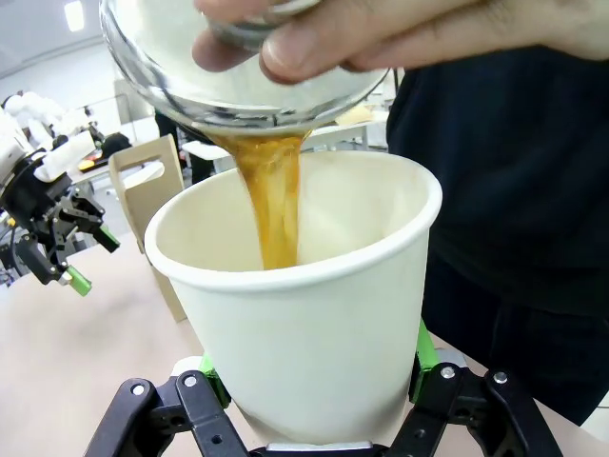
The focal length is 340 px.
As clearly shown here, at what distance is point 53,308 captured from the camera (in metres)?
0.495

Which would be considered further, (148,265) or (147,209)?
(148,265)

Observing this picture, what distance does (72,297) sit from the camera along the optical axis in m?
0.524

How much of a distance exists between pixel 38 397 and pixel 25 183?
10.46 inches

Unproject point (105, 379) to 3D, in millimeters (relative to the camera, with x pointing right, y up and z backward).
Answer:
(-241, -172, -344)

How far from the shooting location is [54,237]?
0.332 metres

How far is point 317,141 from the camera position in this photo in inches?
66.84

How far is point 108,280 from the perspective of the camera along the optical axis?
22.24 inches

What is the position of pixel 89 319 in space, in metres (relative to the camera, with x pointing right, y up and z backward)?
(-0.337, -0.130, -0.459)

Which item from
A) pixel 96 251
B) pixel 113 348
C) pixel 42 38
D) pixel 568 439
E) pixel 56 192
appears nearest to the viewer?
pixel 568 439

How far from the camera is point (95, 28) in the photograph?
4007 millimetres

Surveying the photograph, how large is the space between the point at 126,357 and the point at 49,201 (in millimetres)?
214

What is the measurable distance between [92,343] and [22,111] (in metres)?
1.843

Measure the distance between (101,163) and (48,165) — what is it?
1889mm

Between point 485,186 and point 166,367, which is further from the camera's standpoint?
point 166,367

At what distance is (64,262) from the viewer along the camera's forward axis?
1.118 ft

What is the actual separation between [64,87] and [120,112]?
1215 millimetres

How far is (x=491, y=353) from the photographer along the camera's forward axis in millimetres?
337

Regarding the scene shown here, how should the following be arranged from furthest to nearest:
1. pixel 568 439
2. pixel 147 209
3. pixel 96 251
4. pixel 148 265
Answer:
1. pixel 96 251
2. pixel 148 265
3. pixel 147 209
4. pixel 568 439

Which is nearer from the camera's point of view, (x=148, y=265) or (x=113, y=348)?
(x=113, y=348)

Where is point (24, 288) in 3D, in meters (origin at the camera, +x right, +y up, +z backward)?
(-0.610, -0.114, -0.570)

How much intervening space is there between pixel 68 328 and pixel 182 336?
0.713 ft

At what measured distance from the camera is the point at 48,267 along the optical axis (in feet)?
1.028
